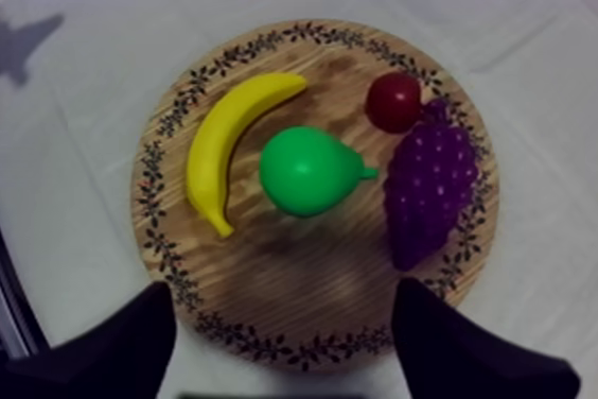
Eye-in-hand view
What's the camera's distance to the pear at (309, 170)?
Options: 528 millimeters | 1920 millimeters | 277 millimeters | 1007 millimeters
277 millimeters
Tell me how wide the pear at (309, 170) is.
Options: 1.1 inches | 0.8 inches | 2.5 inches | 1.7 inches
2.5 inches
